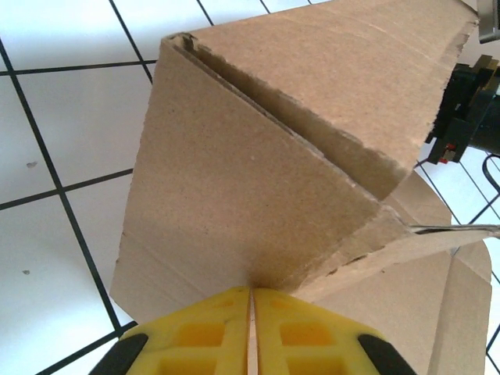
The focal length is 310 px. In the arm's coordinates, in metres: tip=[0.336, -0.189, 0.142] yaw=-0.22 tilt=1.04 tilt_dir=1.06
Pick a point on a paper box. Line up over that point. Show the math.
Paper box: at (258, 180)
Where the gripper would land: (253, 301)
Offset right in the image: about -0.017 m
Offset up in the image: about 0.021 m
Image right, in the arm's axes = (cos(yaw), sin(yaw)) = (cos(-0.22), sin(-0.22)) = (0.976, -0.218)
Image up, in the arm's axes = (-sin(yaw), cos(yaw)) = (0.218, 0.976)
Move = offset right * image right + offset up * image up = -0.017 * (0.976, -0.218) + 0.021 * (0.218, 0.976) = (-0.012, 0.024) m
New position = tip + move = (0.336, -0.189) + (-0.012, 0.024) = (0.324, -0.165) m
Distance to move = sqrt((-0.012)^2 + 0.024^2) = 0.027 m
Lined up before moving (within 0.02 m)? 0.027 >= 0.02, so no
